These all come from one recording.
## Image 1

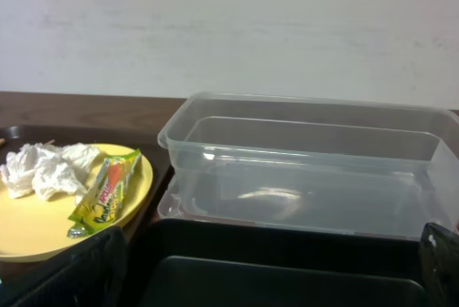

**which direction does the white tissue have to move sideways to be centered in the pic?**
Right

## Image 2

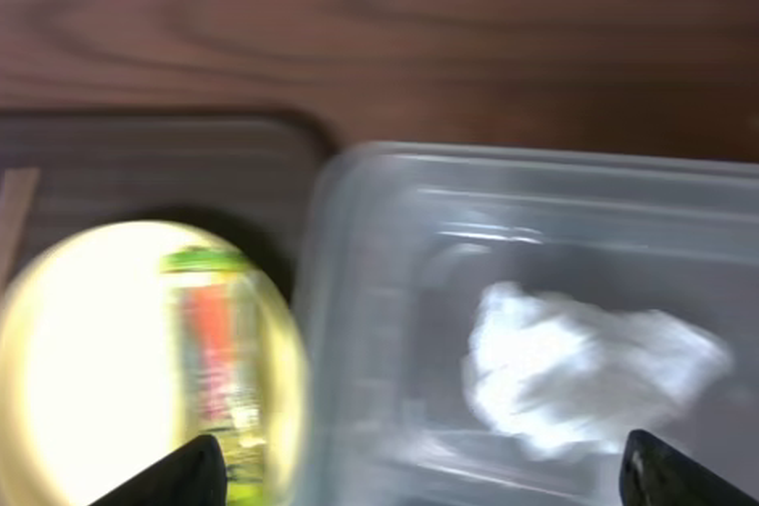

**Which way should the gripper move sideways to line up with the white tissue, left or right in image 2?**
Right

